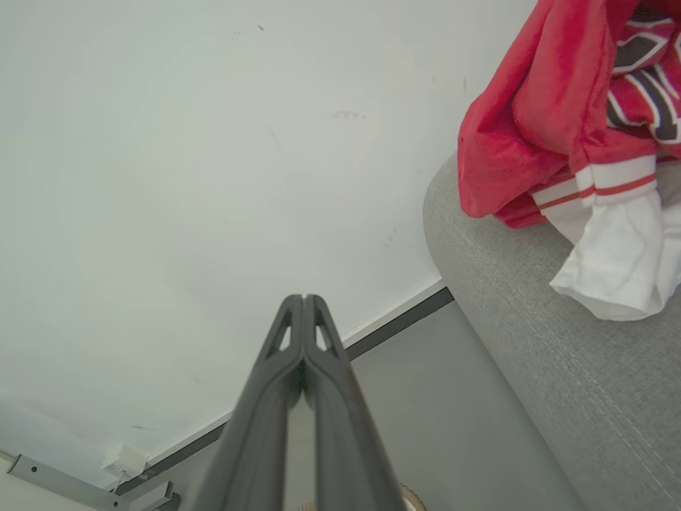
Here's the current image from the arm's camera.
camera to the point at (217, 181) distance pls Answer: 57.3 centimeters or so.
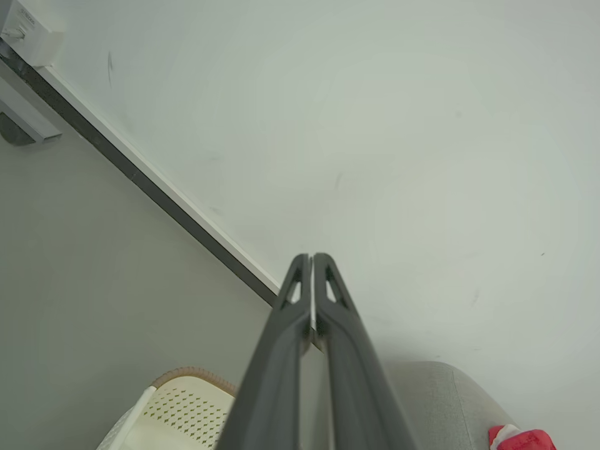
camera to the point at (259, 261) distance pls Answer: 78.2 centimeters or so.
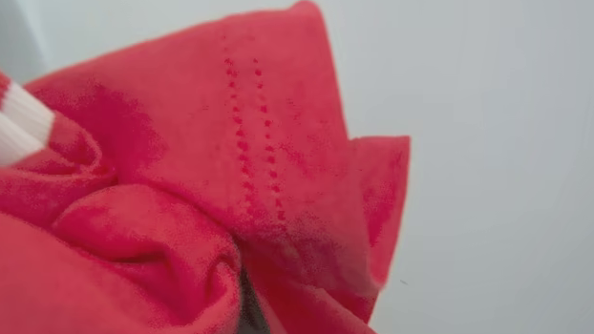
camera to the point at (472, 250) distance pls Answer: 60.8 centimeters or so.
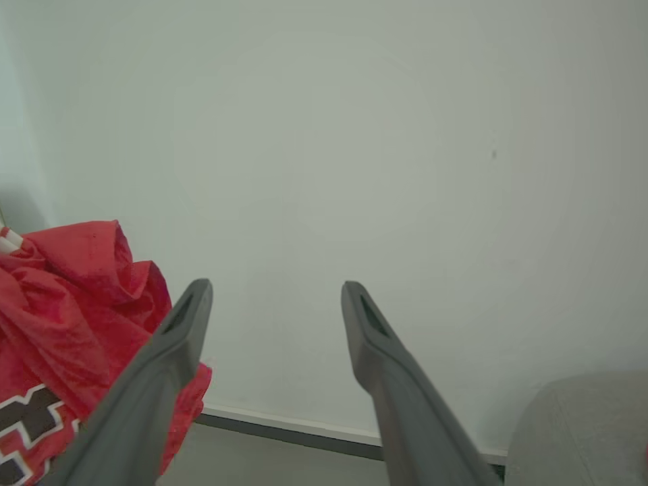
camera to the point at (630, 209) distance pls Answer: 49.0 centimeters or so.
